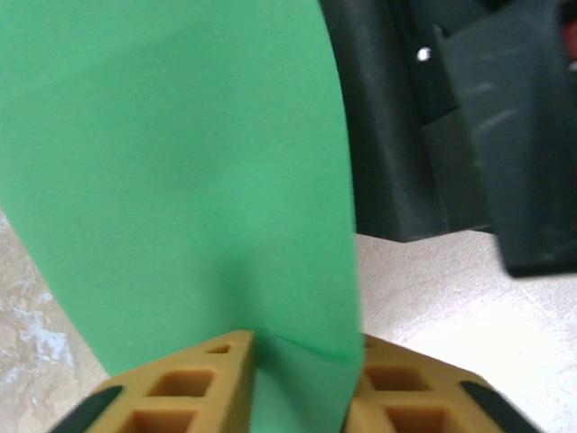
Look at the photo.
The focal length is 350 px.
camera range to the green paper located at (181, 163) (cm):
9.5
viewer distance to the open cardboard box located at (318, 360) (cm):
not visible
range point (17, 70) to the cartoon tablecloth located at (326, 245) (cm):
no cartoon tablecloth in view
